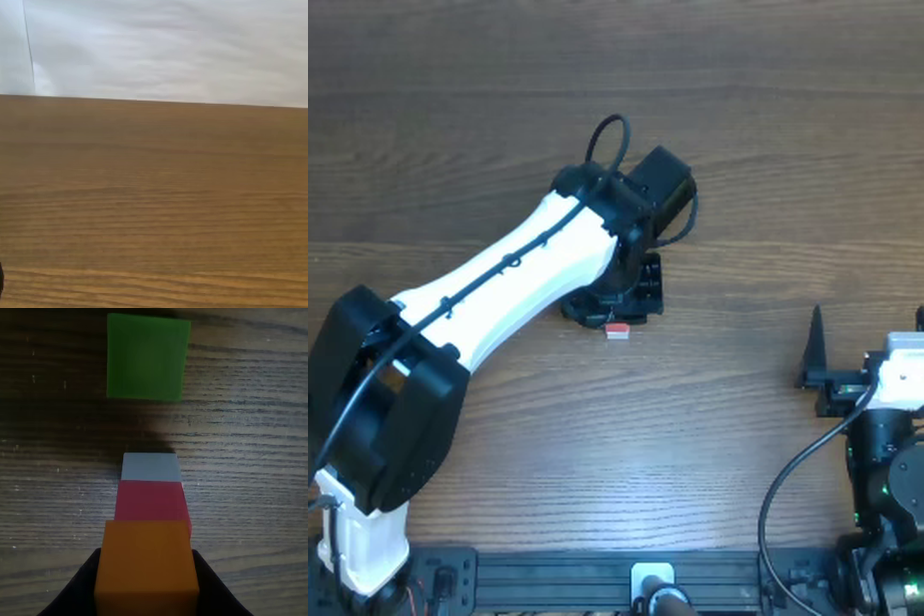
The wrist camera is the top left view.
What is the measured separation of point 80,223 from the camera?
365 millimetres

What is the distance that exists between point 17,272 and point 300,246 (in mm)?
268

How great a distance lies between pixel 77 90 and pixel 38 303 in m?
0.43

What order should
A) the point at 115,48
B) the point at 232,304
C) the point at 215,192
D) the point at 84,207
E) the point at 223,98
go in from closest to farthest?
the point at 232,304
the point at 84,207
the point at 215,192
the point at 115,48
the point at 223,98

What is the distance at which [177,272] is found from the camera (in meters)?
0.31

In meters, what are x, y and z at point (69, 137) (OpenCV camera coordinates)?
(-0.122, -0.024, 0.520)

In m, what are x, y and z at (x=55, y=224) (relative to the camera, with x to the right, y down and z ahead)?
(-0.100, 0.073, 0.363)

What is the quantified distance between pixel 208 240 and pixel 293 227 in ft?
0.32

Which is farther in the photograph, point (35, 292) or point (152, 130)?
point (152, 130)

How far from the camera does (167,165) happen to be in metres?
0.46

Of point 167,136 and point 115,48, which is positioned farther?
point 115,48

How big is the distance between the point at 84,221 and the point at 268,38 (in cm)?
42.6

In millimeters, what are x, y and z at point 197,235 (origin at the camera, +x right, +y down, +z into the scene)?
(44, 83, 353)

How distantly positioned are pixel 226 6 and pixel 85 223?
40.4 centimetres

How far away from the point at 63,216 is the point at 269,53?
43.3 centimetres

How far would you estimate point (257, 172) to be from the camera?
45.3 centimetres

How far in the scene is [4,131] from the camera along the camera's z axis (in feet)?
1.73

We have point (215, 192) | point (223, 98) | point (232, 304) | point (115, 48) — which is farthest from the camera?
point (223, 98)

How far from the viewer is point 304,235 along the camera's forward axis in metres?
0.36

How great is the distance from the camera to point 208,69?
1.995 ft

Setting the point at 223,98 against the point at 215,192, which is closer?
the point at 215,192

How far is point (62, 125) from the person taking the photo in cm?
55.2

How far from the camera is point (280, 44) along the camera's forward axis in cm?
58.1
